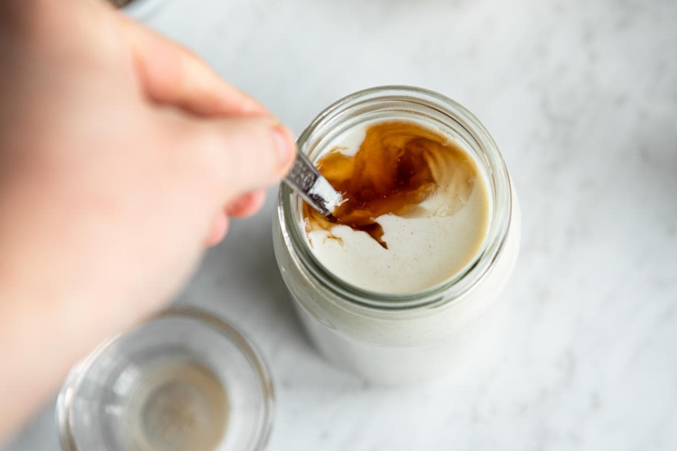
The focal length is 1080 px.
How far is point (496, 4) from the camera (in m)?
0.512
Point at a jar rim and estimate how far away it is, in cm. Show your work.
Position in the image: (493, 176)
Endpoints: (344, 298), (464, 107)
Apparent size = √((464 - 344)² + (298 - 107)²) = 226 px
Real size ≈ 8.1 cm
Distance = focal length · real size / apparent size = 1080 · 8.1 / 226 = 38.7 cm
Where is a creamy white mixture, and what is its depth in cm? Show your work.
Position in the image: (405, 238)
Endpoints: (313, 251), (488, 228)
Apparent size = √((488 - 313)² + (251 - 228)²) = 177 px
Real size ≈ 6.6 cm
Distance = focal length · real size / apparent size = 1080 · 6.6 / 177 = 40.3 cm
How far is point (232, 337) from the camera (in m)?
0.488
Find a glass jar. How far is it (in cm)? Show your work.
Position in the image: (409, 315)
Endpoints: (395, 382), (410, 88)
Apparent size = √((410 - 395)² + (382 - 88)²) = 294 px
Real size ≈ 11.1 cm
Distance = focal length · real size / apparent size = 1080 · 11.1 / 294 = 40.8 cm
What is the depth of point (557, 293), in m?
0.489
